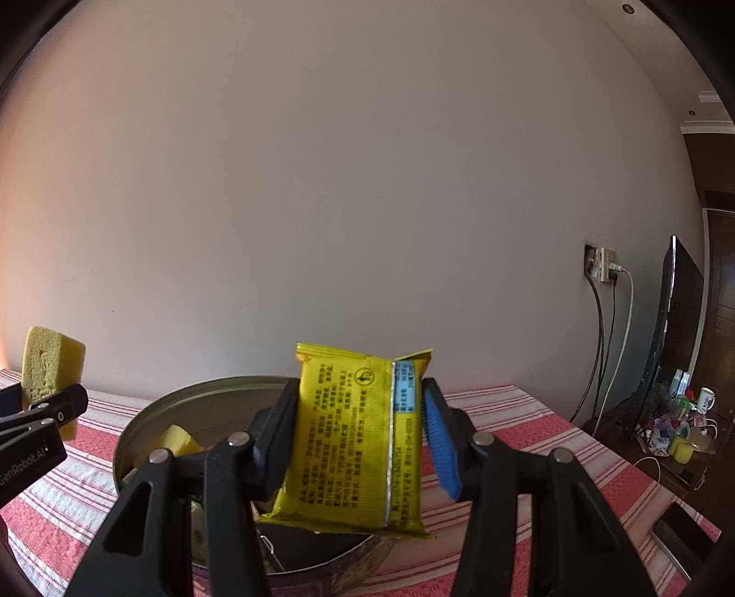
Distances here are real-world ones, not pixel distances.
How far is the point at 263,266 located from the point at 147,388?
268mm

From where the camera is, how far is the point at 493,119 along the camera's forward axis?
13.89 inches

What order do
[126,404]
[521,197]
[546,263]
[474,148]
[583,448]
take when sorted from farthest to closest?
[546,263]
[521,197]
[474,148]
[126,404]
[583,448]

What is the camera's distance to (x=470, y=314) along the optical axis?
0.413 meters

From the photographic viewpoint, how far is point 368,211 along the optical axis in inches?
13.72

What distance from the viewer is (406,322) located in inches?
15.42

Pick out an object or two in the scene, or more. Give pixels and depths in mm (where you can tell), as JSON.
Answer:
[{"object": "dark screen", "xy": [680, 331]}, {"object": "yellow snack packet", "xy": [359, 441], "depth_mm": 91}]

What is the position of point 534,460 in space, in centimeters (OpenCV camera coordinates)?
(5.5, 4.6, 6.7)

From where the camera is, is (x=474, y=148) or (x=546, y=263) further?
(x=546, y=263)

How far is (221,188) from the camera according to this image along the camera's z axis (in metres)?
0.302

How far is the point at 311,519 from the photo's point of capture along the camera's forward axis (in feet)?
0.240

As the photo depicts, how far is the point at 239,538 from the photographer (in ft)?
0.132

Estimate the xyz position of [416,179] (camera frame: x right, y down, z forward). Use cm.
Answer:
(8.0, -18.6, 35.1)

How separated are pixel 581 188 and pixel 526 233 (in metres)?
0.239

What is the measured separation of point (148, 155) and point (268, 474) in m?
0.427

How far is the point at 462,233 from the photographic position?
15.07 inches

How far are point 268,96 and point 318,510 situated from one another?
0.428 meters

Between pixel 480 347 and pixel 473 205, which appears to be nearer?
pixel 473 205
